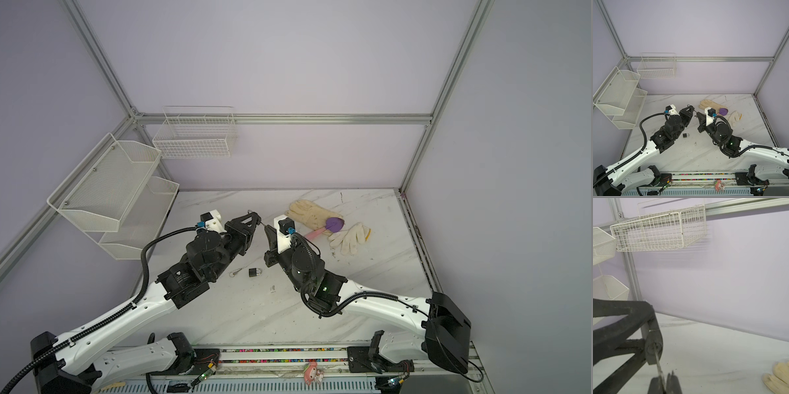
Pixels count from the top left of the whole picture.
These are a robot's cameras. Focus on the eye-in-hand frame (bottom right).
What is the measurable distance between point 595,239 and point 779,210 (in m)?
0.56

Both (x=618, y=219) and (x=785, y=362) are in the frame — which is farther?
(x=618, y=219)

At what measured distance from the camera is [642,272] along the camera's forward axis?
30.52 inches

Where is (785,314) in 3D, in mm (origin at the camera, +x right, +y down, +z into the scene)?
(277, 51, 579)

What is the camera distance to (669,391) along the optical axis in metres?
0.08

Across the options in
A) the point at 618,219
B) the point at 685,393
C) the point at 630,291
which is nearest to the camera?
the point at 685,393

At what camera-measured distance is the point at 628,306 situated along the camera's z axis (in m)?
0.12

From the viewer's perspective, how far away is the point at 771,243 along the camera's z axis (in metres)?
0.51

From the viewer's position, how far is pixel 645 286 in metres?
0.81

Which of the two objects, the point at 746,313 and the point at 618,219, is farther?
the point at 618,219

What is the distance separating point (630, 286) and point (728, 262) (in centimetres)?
47.6

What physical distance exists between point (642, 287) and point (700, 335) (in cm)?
36.5

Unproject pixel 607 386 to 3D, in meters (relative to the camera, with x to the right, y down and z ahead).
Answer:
(-0.055, 0.056, 0.108)

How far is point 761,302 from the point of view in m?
0.59

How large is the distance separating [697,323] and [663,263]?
0.27 m

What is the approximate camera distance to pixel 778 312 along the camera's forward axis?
585mm

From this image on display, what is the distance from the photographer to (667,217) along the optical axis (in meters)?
0.58
